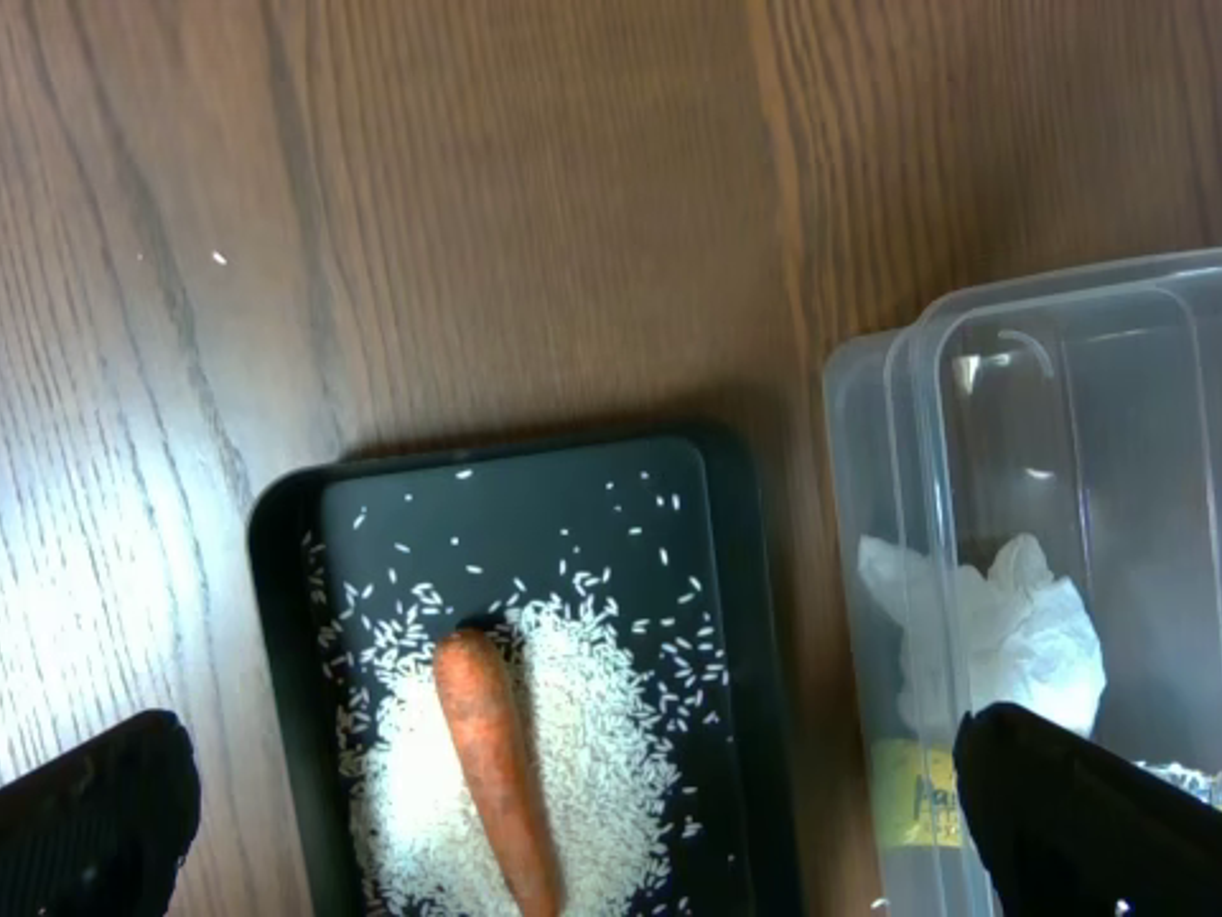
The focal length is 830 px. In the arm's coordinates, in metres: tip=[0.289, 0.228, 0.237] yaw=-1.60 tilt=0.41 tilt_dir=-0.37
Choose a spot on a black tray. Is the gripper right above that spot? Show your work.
Black tray: pixel (495, 497)
Where the gripper would land: (482, 498)
Gap right in the image ≈ 0.005 m
Gap up in the image ≈ 0.000 m
Image right, in the arm's axes = (cos(yaw), sin(yaw)) = (cos(-1.60), sin(-1.60)) = (-0.029, -1.000)
Image up, in the arm's axes = (-sin(yaw), cos(yaw)) = (1.000, -0.029)
Move = gap right × image right + gap up × image up = 0.005 × (-0.029, -1.000) + 0.000 × (1.000, -0.029) = (0.000, -0.005) m
Target = tip + move = (0.289, 0.228) + (0.000, -0.005) = (0.289, 0.223) m
Distance to move = √(0.000² + (-0.005)²) = 0.005 m
Lined up (within 0.02 m)? 0.005 < 0.02, so yes
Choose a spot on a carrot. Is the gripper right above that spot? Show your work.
Carrot: pixel (472, 683)
Where the gripper would land: (482, 498)
Gap right in the image ≈ -0.005 m
Gap up in the image ≈ -0.069 m
Image right, in the arm's axes = (cos(yaw), sin(yaw)) = (cos(-1.60), sin(-1.60)) = (-0.029, -1.000)
Image up, in the arm's axes = (-sin(yaw), cos(yaw)) = (1.000, -0.029)
Move = gap right × image right + gap up × image up = -0.005 × (-0.029, -1.000) + (-0.069) × (1.000, -0.029) = (-0.069, 0.007) m
Target = tip + move = (0.289, 0.228) + (-0.069, 0.007) = (0.220, 0.235) m
Distance to move = √((-0.069)² + 0.007²) = 0.069 m
Lined up (within 0.02 m)? 0.069 ≥ 0.02, so no
